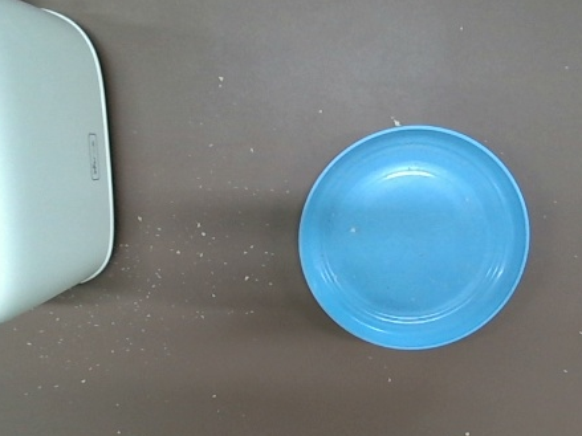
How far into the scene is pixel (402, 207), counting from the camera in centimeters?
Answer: around 45.1cm
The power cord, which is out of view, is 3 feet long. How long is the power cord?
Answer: 3 feet
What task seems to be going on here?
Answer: It's not certain, but it may be cleaning up the crumbs or handling the blue plate.
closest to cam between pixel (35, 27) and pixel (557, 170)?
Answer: pixel (35, 27)
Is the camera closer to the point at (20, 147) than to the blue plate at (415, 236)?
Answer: yes
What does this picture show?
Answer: An empty blue plate sits on a brown surface scattered with small pale crumbs, with a pale, rounded object partly in view at the left edge.
